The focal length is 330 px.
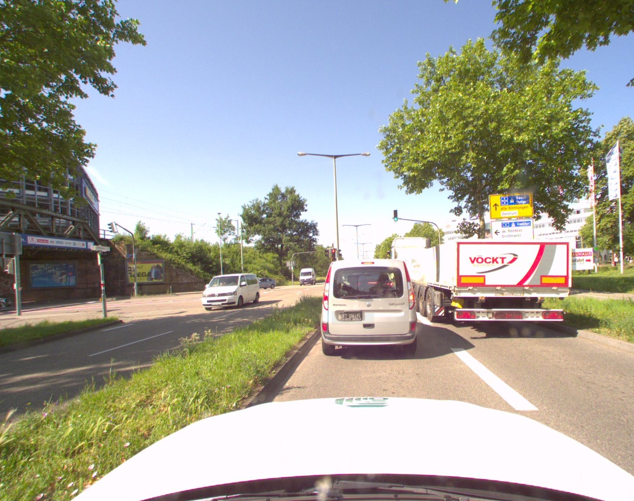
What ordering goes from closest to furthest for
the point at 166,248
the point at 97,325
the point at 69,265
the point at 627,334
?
the point at 627,334
the point at 97,325
the point at 69,265
the point at 166,248

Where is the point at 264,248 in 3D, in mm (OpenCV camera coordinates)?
(-10884, -290, 74741)

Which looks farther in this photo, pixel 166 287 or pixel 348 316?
pixel 166 287

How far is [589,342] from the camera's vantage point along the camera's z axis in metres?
6.06

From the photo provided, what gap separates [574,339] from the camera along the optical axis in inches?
253

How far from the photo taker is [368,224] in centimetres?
6029

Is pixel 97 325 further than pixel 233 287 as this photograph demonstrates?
No

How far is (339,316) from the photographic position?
5.80 m

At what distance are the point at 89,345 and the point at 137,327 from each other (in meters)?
3.34

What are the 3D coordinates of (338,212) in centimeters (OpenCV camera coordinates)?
(171, -272, 2490)

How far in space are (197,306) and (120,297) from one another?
15775 mm

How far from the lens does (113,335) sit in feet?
36.2

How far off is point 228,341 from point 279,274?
58.7 metres

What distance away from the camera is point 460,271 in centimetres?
716

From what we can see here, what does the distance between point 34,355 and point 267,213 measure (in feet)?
228

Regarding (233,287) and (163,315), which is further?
(233,287)

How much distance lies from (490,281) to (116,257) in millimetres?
43838

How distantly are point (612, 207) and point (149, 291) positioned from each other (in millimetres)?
65805

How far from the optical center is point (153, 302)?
1107 inches

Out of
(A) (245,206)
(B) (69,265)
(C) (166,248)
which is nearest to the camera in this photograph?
(B) (69,265)

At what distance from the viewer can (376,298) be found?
5911mm

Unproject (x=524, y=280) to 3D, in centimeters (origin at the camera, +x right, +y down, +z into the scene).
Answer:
(466, 65, 690)

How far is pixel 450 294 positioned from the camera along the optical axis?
7.94 m
